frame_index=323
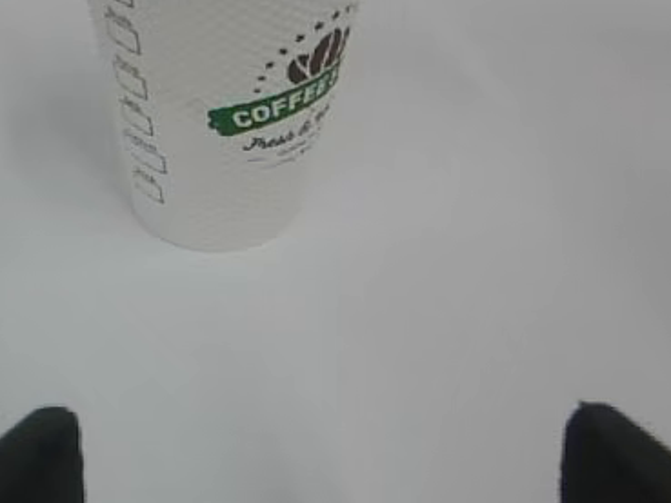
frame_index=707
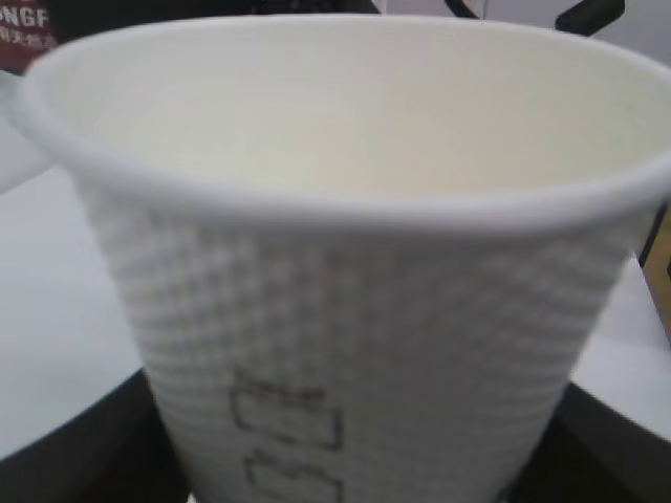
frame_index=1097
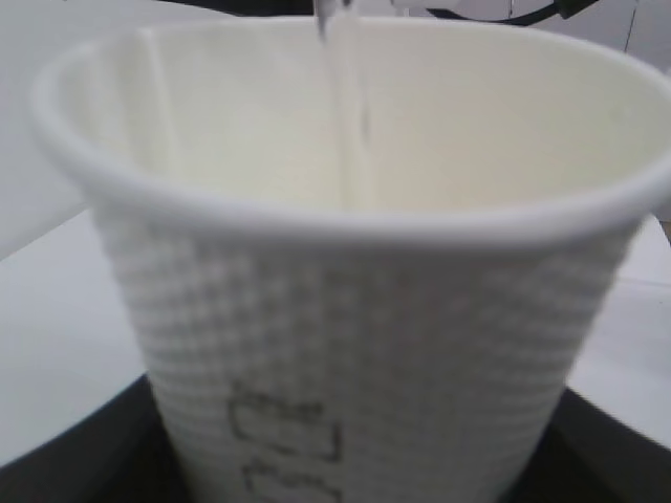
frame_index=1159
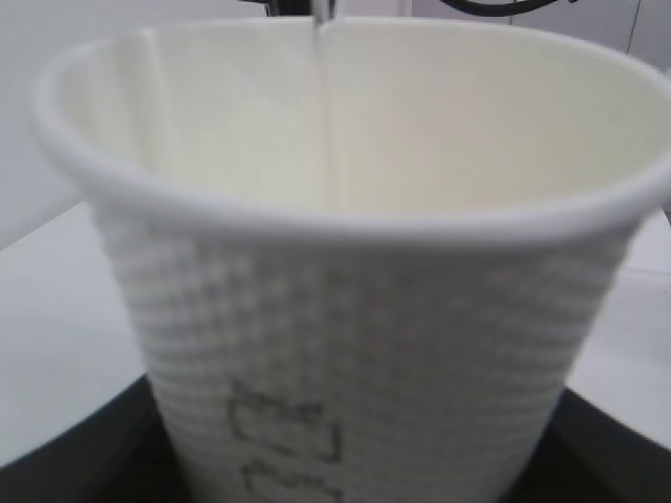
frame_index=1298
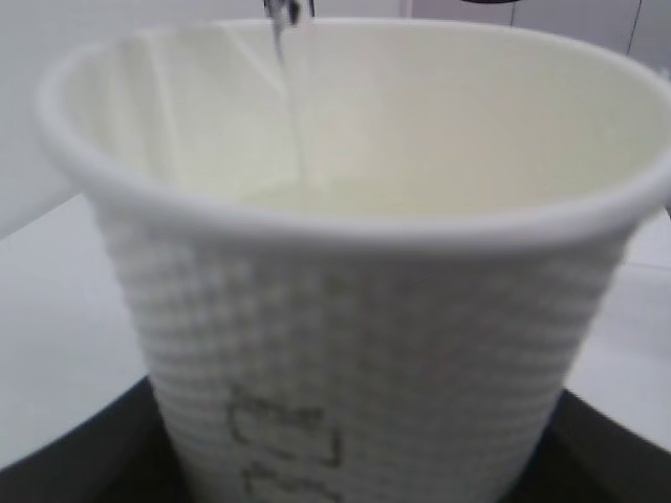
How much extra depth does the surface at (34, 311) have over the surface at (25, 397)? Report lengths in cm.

7.2 cm

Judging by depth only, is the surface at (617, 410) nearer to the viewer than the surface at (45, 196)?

Yep

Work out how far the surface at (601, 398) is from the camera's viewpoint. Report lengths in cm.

32.1 cm

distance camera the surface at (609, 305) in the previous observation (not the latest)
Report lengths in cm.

40.5 cm

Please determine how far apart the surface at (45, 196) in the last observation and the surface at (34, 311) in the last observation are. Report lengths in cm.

17.7 cm

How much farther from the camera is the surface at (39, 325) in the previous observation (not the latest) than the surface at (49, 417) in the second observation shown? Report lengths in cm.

10.8 cm

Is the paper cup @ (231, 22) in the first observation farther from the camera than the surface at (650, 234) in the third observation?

Nope

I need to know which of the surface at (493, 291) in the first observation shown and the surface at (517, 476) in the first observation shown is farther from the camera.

The surface at (493, 291) in the first observation shown

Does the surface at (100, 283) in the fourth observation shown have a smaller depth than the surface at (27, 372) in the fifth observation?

Nope

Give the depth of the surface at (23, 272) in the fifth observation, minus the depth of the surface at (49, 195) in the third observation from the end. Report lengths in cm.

-9.9 cm

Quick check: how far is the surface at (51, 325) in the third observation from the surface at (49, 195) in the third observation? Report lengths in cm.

18.9 cm

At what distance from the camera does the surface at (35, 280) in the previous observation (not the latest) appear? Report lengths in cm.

43.7 cm

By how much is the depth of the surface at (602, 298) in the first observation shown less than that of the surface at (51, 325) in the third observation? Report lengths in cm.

12.0 cm

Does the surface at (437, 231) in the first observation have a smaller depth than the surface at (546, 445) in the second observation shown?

Nope

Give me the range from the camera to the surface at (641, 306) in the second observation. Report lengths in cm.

36.3 cm

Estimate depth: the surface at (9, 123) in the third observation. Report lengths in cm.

47.1 cm

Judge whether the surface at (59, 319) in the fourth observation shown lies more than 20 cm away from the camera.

Yep

